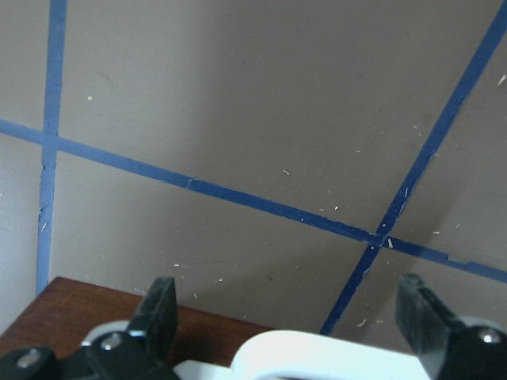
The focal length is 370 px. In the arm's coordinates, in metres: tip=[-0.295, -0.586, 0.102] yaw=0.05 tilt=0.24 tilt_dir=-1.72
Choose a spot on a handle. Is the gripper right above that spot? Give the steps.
Handle: at (318, 355)
Going straight down, the gripper lands at: (286, 180)
Gap right in the image ~ 0.014 m
Gap up in the image ~ -0.037 m
Image right, in the arm's axes = (cos(yaw), sin(yaw)) = (cos(0.05), sin(0.05)) = (0.999, 0.050)
Image up, in the arm's axes = (-sin(yaw), cos(yaw)) = (-0.050, 0.999)
Move = gap right * image right + gap up * image up = 0.014 * (0.999, 0.050) + (-0.037) * (-0.050, 0.999) = (0.016, -0.036) m
Target = tip + move = (-0.295, -0.586) + (0.016, -0.036) = (-0.279, -0.622) m
Distance to move = sqrt(0.016**2 + (-0.036)**2) = 0.039 m
Lined up (within 0.02 m)? 0.039 >= 0.02, so no
